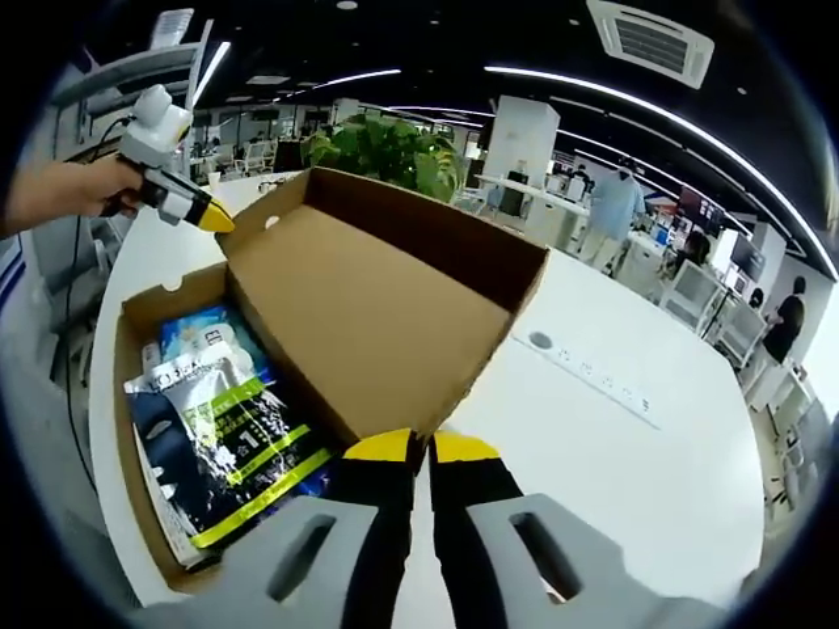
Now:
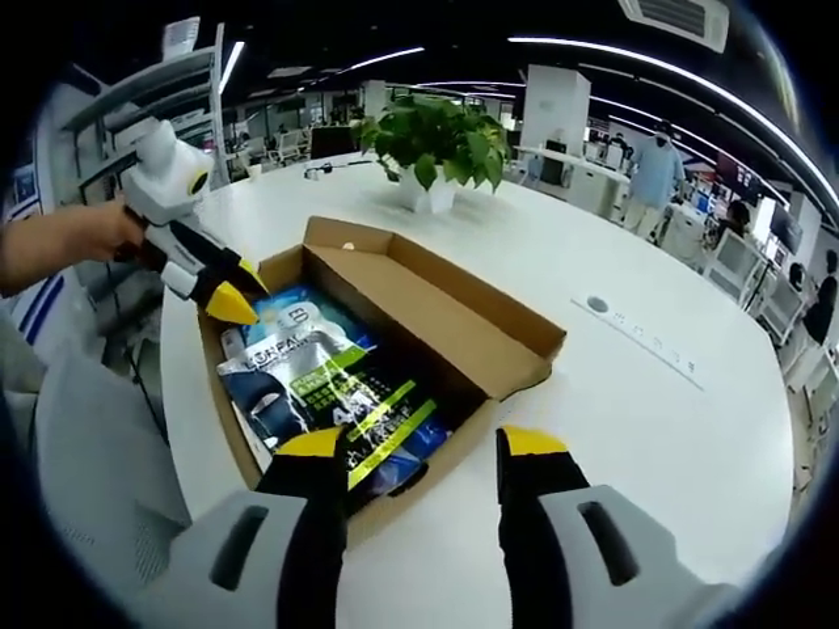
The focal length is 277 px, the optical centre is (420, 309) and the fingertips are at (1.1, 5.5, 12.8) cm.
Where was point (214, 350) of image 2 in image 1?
[130, 364]
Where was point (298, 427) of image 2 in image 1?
[184, 461]
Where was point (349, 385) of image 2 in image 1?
[239, 422]
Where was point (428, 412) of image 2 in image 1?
[319, 462]
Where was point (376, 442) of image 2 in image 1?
[256, 490]
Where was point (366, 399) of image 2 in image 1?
[253, 440]
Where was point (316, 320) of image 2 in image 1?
[229, 344]
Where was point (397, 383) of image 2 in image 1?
[289, 426]
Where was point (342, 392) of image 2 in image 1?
[231, 429]
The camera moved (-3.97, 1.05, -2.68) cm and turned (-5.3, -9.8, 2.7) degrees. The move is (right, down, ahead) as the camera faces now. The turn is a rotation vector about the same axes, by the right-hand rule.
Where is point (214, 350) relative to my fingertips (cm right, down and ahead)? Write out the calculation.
Same point in image 1: (130, 364)
Lens distortion: too large to triangulate
Depth ≈ 21.7 cm
Right of the camera ≈ -20.6 cm
Down from the camera ≈ 4.1 cm
From the fingertips = (right, down, depth) - fingertips = (-20.6, 4.1, 21.7) - (1.1, 5.5, 12.8) = (-21.7, -1.4, 8.9) cm
Between the fingers? no
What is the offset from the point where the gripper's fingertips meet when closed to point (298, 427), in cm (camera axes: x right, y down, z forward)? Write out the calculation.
Same point in image 1: (184, 461)
Lens distortion: too large to triangulate
Depth ≈ 16.3 cm
Right of the camera ≈ -8.4 cm
Down from the camera ≈ 8.1 cm
From the fingertips = (right, down, depth) - fingertips = (-8.4, 8.1, 16.3) - (1.1, 5.5, 12.8) = (-9.5, 2.6, 3.5) cm
Between the fingers? no
